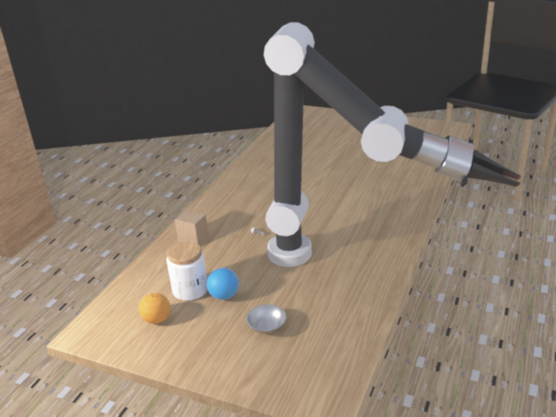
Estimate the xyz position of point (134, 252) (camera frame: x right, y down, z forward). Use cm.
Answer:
(-65.1, 20.0, 286.1)

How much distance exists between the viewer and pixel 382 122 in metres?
1.253

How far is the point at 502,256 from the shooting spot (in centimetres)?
268.2

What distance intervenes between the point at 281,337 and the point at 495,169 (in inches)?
22.87

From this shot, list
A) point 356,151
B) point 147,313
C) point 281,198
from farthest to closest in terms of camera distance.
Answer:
point 356,151 > point 281,198 > point 147,313

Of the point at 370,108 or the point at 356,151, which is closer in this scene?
the point at 370,108

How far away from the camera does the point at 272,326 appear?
1.385 metres

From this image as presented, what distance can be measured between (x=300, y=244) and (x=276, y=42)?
52.7 cm

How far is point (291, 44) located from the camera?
4.188ft

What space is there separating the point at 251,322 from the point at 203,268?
0.178 metres

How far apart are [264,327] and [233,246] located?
0.336 m

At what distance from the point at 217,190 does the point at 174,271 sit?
1.725 ft

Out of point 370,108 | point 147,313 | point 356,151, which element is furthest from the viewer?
point 356,151

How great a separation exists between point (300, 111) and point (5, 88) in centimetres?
180.4

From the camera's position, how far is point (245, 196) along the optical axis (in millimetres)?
1887

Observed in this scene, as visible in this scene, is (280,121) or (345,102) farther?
(280,121)

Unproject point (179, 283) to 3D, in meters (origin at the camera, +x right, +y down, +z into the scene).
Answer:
(-0.227, 0.174, 1.455)

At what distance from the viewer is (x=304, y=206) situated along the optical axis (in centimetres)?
154.2

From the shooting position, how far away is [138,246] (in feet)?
9.523

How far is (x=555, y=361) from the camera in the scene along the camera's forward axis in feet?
7.086

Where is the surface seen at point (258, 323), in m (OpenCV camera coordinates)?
(-0.042, 0.255, 1.398)

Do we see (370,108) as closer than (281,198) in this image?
Yes

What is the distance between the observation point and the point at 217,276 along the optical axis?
1443 millimetres
